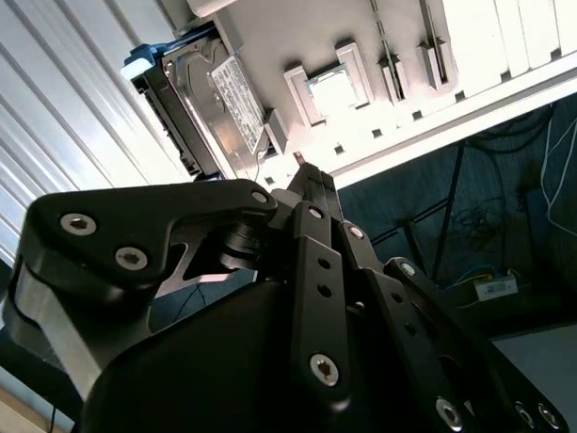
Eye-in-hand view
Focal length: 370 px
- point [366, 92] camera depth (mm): 323
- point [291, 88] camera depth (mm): 326
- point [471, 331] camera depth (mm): 99
